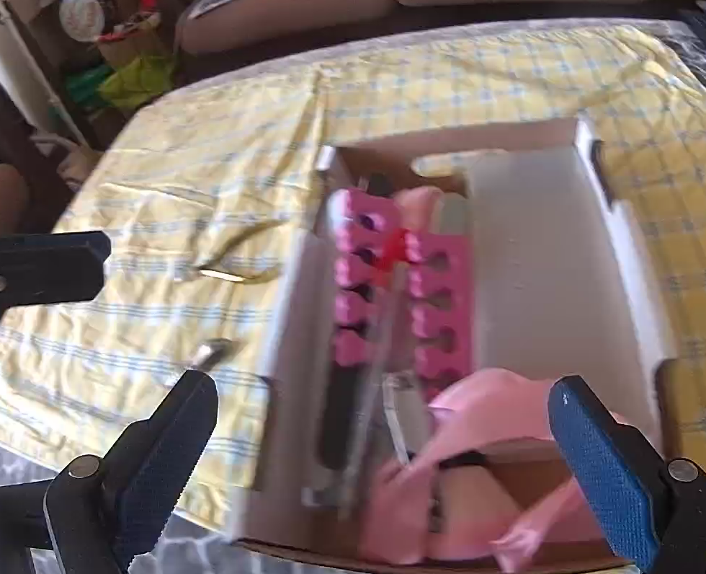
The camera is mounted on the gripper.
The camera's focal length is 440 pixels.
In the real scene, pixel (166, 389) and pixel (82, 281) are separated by sixteen centimetres, point to point.
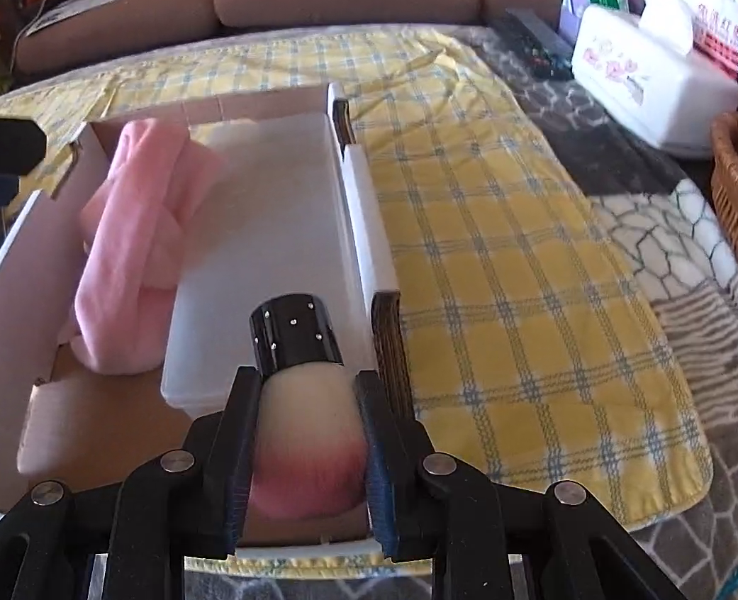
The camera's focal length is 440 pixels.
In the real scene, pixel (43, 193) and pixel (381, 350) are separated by twenty centimetres, point to point.
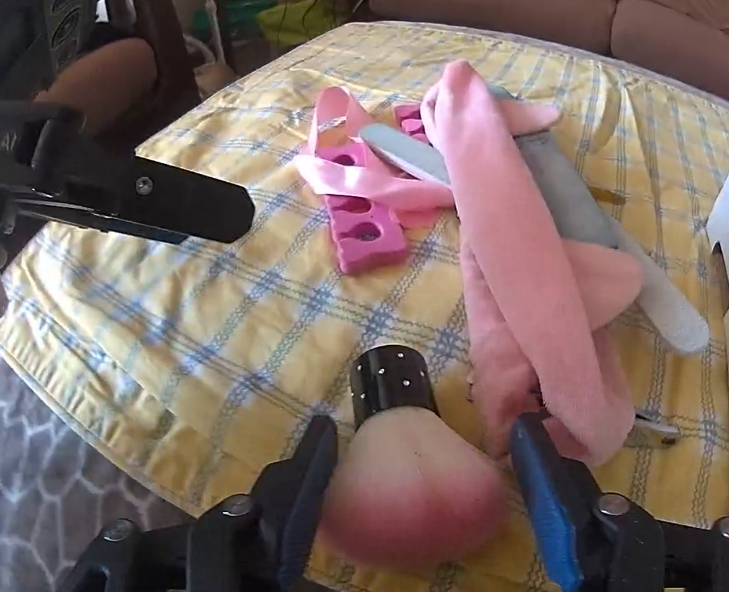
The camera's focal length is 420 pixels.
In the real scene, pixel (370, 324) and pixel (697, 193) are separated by twenty-four centimetres, point to point.
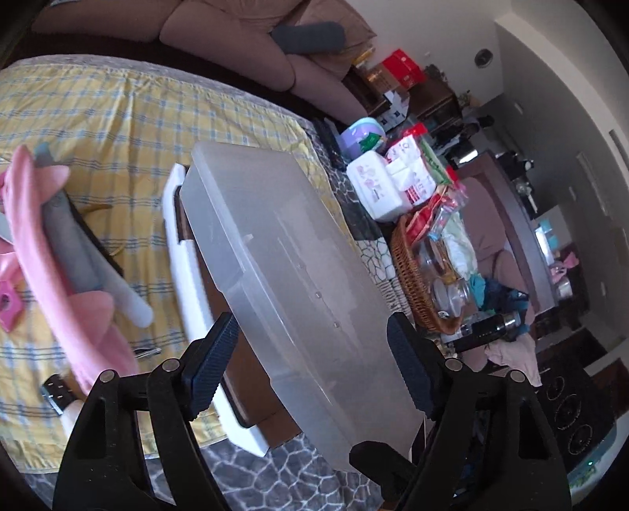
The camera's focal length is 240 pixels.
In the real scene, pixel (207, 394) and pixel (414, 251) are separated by fifty-five centimetres, point to point.
